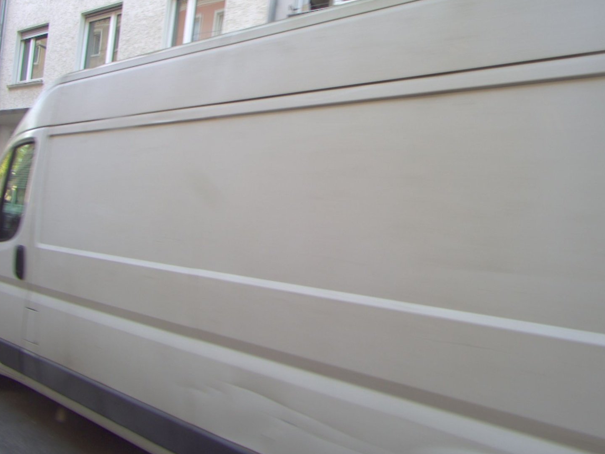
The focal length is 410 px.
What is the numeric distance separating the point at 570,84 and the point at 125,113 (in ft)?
6.62

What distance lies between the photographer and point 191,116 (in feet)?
6.49

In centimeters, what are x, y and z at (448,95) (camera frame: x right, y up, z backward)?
(40, 34, -114)

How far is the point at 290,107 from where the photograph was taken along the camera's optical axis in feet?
5.10

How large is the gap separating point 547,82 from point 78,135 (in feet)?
7.92

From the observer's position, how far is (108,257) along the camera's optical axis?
7.21 feet

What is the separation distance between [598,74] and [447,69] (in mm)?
432

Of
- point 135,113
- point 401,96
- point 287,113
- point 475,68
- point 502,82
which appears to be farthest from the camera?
point 135,113

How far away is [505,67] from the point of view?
1077mm

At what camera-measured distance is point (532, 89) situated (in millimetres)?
1079

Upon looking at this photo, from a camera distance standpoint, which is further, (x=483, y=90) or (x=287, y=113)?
(x=287, y=113)

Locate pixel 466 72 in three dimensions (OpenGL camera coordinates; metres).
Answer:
(0.44, 0.40, -1.12)

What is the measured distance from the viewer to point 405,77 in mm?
1225

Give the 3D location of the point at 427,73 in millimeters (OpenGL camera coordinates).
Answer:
(344, 407, -1155)

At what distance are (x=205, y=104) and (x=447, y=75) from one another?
1181 mm

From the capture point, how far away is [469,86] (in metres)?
1.14

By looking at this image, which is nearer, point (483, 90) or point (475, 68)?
point (475, 68)

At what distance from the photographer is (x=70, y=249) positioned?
94.6 inches

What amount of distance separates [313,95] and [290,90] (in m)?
0.12

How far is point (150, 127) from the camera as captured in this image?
7.04 feet

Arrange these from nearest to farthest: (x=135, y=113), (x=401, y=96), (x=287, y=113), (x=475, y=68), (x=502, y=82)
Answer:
1. (x=475, y=68)
2. (x=401, y=96)
3. (x=502, y=82)
4. (x=287, y=113)
5. (x=135, y=113)

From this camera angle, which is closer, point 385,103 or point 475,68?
point 475,68

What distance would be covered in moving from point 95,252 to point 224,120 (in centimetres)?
109
